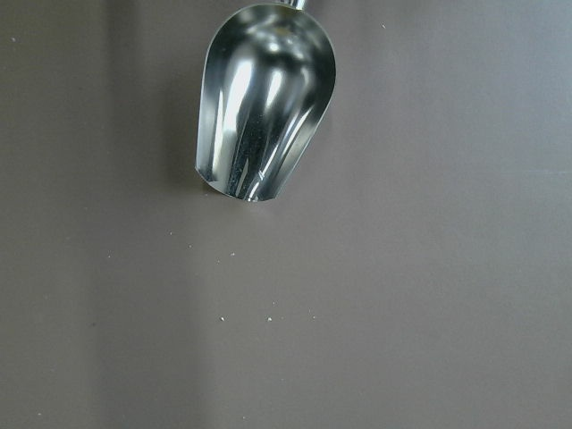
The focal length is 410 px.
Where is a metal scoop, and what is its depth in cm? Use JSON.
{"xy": [264, 99], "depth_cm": 31.2}
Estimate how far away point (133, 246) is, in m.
0.34
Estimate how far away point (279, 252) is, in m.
0.34
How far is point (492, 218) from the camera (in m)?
0.35
